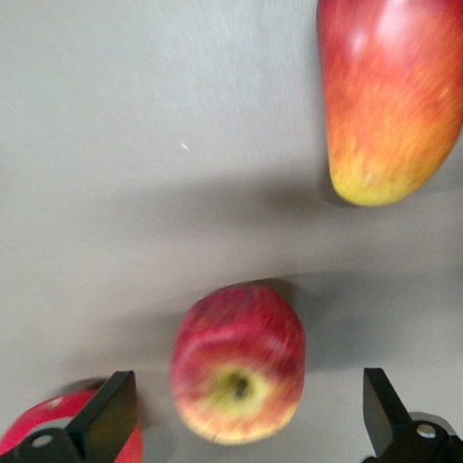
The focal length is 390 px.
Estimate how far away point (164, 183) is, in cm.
20.7
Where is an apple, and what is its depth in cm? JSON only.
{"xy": [237, 364], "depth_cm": 17.1}
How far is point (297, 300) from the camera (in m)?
0.227
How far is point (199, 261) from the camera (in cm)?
22.0
